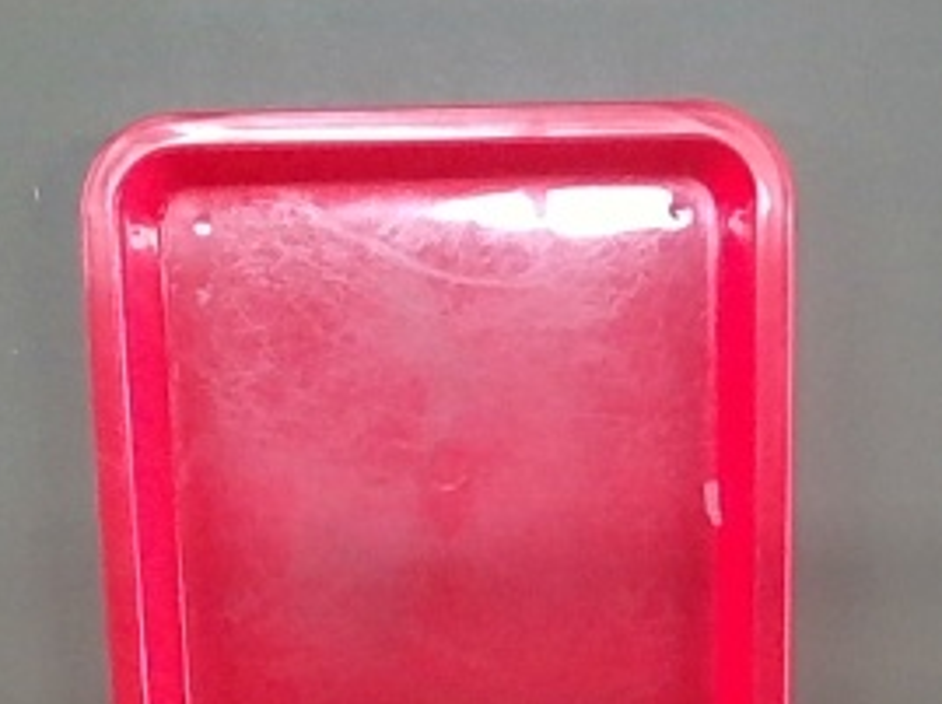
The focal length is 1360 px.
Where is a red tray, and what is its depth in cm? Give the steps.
Location: (439, 366)
Endpoints: (107, 537), (786, 527)
Apparent span = √((786 − 107)² + (537 − 527)²) = 679 px
Actual span ≈ 26.2 cm
Distance from the camera = focal length × actual span / apparent span = 1360 × 26.2 / 679 = 52.5 cm
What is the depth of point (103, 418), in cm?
51.5
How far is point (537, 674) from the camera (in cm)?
55.7
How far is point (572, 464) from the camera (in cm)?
54.5
